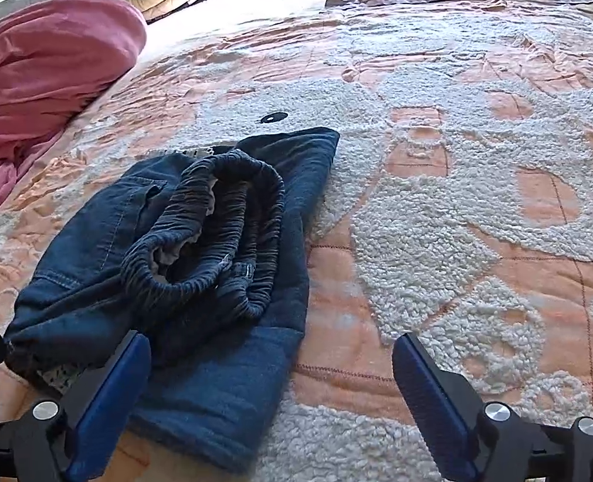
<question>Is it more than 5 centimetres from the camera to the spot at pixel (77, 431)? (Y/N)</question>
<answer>Y.</answer>
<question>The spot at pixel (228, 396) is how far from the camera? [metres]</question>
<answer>Approximately 0.137 metres.</answer>
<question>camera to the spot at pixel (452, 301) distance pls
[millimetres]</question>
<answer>165 millimetres.</answer>
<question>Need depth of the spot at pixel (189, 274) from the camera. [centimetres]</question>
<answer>Somewhere near 16.4 centimetres.</answer>
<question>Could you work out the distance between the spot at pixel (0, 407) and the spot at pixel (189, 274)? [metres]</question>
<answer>My estimate is 0.195 metres.</answer>
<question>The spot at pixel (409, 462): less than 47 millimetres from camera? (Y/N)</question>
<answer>N.</answer>
